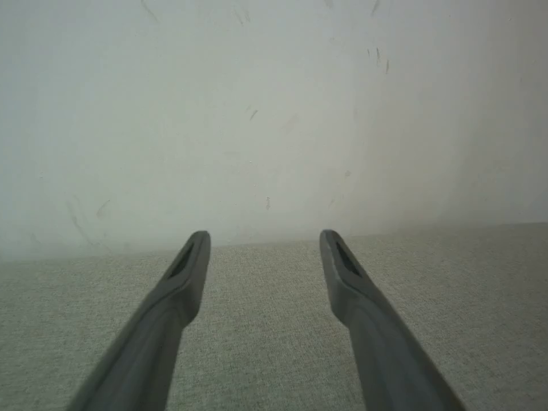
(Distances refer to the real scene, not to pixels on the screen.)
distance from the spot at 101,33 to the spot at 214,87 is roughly 125 mm
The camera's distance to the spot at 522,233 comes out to 373 mm.
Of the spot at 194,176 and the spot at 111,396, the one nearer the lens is the spot at 111,396.
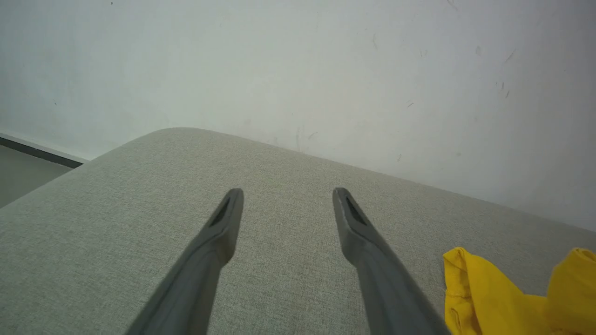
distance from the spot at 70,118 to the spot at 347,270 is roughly 1004 mm
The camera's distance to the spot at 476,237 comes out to 304 mm.
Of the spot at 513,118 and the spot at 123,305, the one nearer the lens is the spot at 123,305.
